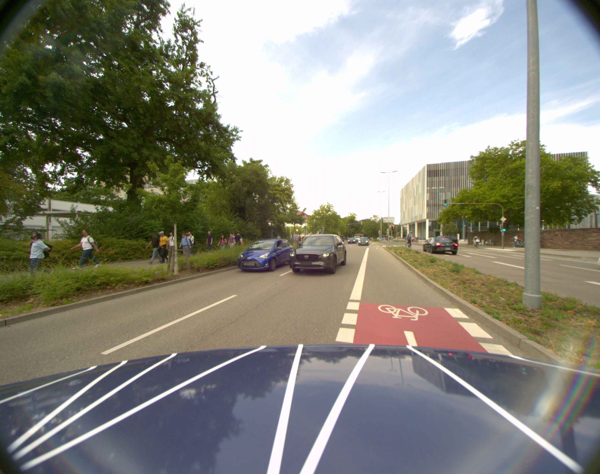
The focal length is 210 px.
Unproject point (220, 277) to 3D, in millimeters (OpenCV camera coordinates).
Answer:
(-3534, 1651, 9198)

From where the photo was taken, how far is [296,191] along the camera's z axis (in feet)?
104

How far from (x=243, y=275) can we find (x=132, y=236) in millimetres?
8254

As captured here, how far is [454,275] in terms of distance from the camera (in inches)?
310

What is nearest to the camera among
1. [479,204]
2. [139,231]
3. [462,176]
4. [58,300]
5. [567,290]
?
[58,300]

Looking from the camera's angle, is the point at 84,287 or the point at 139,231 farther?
the point at 139,231

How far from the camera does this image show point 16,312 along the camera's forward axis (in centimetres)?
481

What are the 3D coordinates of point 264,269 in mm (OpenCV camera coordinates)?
(-1602, 1337, 9180)

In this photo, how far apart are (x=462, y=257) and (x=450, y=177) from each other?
75447 millimetres

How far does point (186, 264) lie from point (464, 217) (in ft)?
142

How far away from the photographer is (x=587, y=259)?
15.8m

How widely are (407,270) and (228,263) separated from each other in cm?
862

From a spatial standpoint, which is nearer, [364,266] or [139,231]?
[364,266]

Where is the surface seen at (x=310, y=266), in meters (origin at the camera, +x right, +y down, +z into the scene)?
(0.36, 1.10, 8.57)

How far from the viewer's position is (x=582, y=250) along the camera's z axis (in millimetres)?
21302

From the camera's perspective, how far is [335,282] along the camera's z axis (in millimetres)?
7544

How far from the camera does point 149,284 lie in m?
6.65

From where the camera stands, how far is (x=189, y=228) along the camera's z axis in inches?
640

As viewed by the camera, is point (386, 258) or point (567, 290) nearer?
point (567, 290)

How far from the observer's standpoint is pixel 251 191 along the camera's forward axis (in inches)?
1057

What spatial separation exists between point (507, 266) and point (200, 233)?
2080 cm

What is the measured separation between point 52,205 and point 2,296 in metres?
48.7

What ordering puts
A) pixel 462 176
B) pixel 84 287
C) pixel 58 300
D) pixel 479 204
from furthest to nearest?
pixel 462 176, pixel 479 204, pixel 84 287, pixel 58 300
